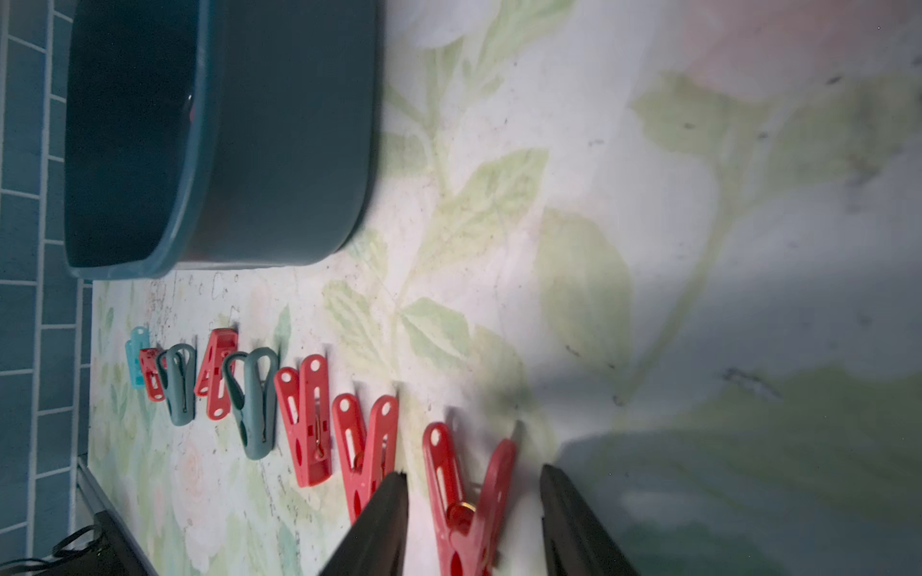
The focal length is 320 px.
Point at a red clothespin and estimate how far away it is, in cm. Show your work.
Pixel: (363, 473)
Edges: (339, 458), (394, 458)
Apparent span = 394 - 339 = 55 px
Real span: about 2.3 cm
Distance from the camera = focal length * real span / apparent span = 320 * 2.3 / 55 = 13.4 cm
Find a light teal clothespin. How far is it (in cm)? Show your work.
Pixel: (254, 404)
Edges: (248, 353), (266, 454)
Apparent span = sqrt((266 - 248)^2 + (454 - 353)^2) = 103 px
Real span: about 5.5 cm
Distance from the camera = focal length * real span / apparent span = 320 * 5.5 / 103 = 17.1 cm
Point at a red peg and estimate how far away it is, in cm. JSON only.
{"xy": [302, 390], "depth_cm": 15.2}
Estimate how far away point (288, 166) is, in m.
0.108
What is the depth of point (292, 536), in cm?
17.5
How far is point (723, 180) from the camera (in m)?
0.077
